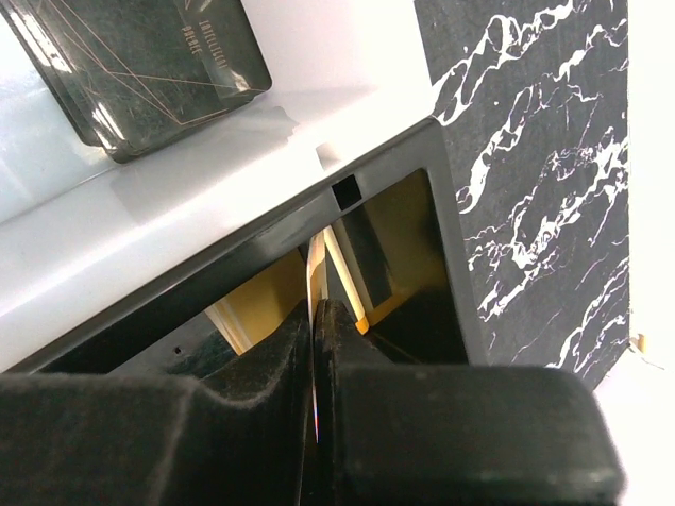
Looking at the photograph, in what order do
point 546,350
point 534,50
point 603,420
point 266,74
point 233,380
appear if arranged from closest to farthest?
1. point 603,420
2. point 233,380
3. point 266,74
4. point 534,50
5. point 546,350

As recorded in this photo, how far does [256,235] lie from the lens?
0.297ft

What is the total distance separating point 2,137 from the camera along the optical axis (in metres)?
0.122

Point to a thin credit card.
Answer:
[317, 273]

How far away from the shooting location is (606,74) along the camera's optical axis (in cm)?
29.6

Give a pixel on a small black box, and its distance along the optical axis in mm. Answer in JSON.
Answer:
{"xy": [147, 63], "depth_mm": 129}

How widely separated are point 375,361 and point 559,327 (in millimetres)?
333

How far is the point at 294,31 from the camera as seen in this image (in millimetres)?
121

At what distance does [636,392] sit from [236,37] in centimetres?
55.4

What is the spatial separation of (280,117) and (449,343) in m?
0.102

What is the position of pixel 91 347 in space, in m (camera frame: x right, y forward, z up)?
(-0.045, 0.077, -0.017)

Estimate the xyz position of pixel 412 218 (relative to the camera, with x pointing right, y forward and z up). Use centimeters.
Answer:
(2.4, 13.1, 1.1)

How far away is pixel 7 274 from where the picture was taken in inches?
3.14

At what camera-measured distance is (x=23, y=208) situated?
0.129 metres

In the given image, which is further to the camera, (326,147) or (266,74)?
(266,74)

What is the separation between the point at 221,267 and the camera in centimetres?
8.7

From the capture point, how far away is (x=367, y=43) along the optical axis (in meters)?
0.101

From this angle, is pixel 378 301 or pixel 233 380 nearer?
pixel 233 380

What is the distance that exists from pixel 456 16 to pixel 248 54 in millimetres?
120
